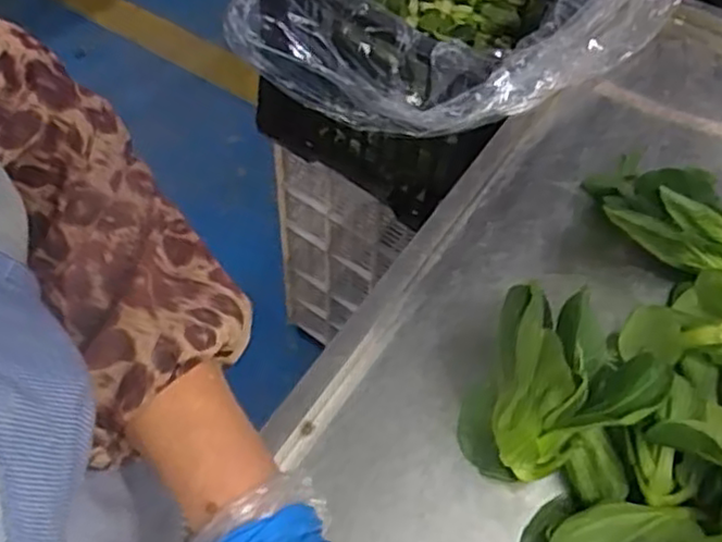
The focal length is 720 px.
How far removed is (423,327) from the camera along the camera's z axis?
54.6cm

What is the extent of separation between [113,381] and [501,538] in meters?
0.268

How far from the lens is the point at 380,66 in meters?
0.690

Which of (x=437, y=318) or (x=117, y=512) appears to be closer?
(x=117, y=512)

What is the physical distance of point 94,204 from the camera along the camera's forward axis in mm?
337

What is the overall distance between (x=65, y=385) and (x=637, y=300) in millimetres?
446

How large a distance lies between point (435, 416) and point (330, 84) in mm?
373

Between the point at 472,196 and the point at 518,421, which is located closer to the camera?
the point at 518,421

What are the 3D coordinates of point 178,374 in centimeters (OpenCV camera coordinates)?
(-8.0, 4.5, 32.6)

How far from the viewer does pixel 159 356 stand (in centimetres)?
31.4

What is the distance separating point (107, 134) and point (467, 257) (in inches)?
12.52

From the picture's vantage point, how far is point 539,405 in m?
0.451

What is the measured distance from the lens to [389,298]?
21.22 inches

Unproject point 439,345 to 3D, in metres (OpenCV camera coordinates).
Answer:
(0.058, 0.053, 0.537)

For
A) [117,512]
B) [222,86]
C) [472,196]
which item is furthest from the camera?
[222,86]

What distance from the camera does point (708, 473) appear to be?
0.445 m

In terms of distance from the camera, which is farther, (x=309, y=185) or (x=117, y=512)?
(x=309, y=185)

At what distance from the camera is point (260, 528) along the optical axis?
30.9cm

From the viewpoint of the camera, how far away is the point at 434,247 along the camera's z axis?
1.878ft

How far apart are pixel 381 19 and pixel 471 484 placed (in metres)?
0.444

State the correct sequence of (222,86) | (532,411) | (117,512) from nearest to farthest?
(117,512)
(532,411)
(222,86)

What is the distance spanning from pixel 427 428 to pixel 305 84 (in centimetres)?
41.3

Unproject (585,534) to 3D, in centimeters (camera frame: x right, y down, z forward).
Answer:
(13.0, 15.0, 43.3)
